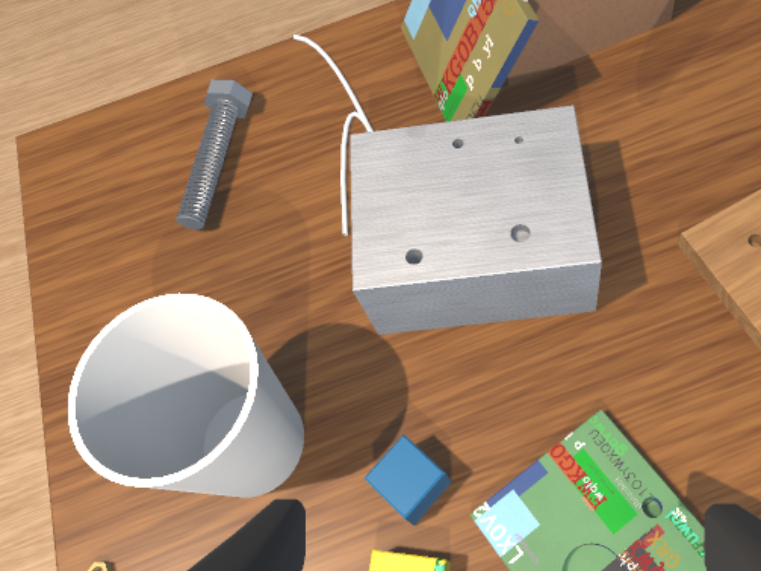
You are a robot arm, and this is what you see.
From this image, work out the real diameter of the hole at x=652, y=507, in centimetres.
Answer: 0.9 cm.
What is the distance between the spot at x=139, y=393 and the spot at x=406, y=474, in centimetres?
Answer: 12.2 cm.
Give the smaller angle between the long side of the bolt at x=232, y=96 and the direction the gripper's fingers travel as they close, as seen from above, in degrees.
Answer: 83°.
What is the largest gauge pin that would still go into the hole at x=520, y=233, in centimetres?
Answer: 0.9 cm.
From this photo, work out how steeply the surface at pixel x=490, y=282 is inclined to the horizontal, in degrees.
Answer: 89°.
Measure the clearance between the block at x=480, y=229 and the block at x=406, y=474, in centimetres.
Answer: 5.9 cm.
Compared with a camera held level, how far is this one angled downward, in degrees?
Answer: 64°.
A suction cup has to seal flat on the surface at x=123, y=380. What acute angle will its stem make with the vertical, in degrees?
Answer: 83°.
